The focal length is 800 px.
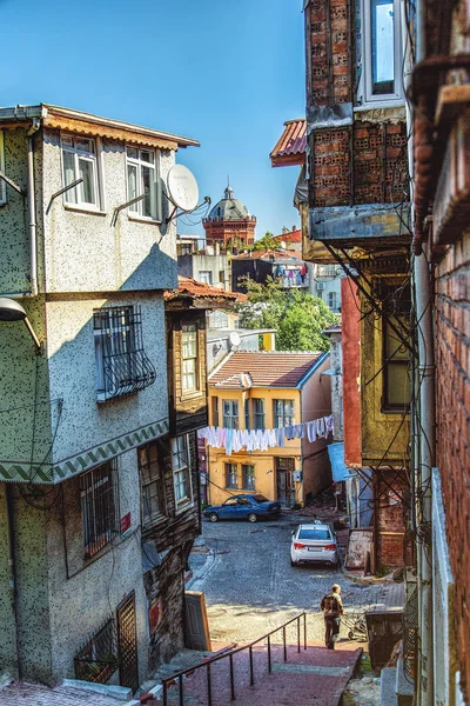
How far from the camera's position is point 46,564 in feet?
41.3

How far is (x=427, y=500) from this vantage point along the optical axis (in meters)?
7.29

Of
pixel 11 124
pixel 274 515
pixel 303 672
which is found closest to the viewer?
pixel 11 124

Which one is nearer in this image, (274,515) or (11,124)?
(11,124)

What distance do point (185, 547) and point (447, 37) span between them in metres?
17.3

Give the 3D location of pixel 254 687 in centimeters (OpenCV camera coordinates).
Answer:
(34, 594, 1414)

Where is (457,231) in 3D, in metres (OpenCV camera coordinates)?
(0.76, -0.41, 2.70)

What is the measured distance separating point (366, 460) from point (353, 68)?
629 centimetres

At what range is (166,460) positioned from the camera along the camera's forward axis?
58.3ft

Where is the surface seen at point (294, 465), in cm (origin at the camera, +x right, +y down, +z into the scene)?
(276, 521, 3697)

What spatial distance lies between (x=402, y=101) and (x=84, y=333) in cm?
620

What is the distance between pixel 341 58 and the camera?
9.08m

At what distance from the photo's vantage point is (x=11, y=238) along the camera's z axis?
11664 millimetres

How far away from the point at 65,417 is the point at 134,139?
5117 millimetres

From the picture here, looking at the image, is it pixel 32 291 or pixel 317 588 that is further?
pixel 317 588

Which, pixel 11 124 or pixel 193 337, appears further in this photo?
pixel 193 337

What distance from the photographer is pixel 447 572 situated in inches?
130

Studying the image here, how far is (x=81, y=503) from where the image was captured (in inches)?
542

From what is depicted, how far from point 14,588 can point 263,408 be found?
2506 cm

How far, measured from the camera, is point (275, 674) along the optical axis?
14.8 m

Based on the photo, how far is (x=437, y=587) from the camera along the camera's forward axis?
15.4 feet

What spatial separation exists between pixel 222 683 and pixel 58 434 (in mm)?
6326

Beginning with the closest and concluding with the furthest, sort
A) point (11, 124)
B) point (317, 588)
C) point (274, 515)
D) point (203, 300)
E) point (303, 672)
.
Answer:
point (11, 124) < point (303, 672) < point (203, 300) < point (317, 588) < point (274, 515)
